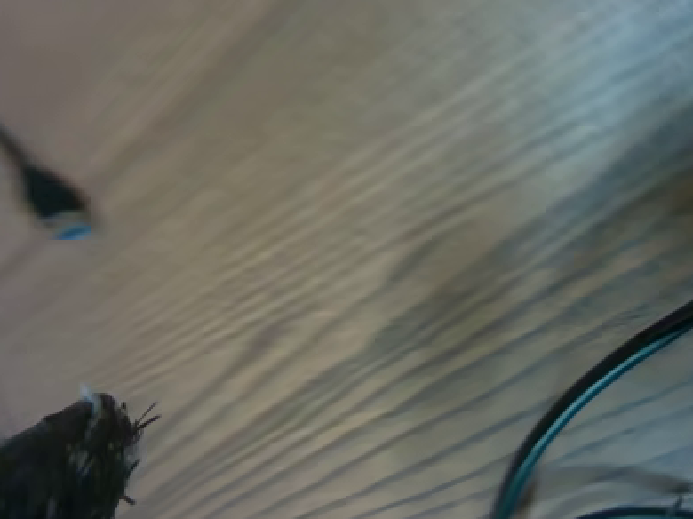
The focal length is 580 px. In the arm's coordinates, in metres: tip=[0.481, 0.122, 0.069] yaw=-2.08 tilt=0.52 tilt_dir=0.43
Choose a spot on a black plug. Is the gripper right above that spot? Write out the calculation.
Black plug: pixel (59, 203)
Where the gripper would land: (542, 305)
Gap right in the image ≈ -0.223 m
Gap up in the image ≈ 0.018 m
Image right, in the arm's axes = (cos(yaw), sin(yaw)) = (cos(-2.08), sin(-2.08)) = (-0.487, -0.873)
Image up, in the arm's axes = (-sin(yaw), cos(yaw)) = (0.873, -0.487)
Move = gap right * image right + gap up * image up = -0.223 * (-0.487, -0.873) + 0.018 * (0.873, -0.487) = (0.124, 0.186) m
New position = tip + move = (0.481, 0.122) + (0.124, 0.186) = (0.605, 0.308) m
Distance to move = sqrt(0.124^2 + 0.186^2) = 0.224 m
Lined up (within 0.02 m)? 0.224 >= 0.02, so no
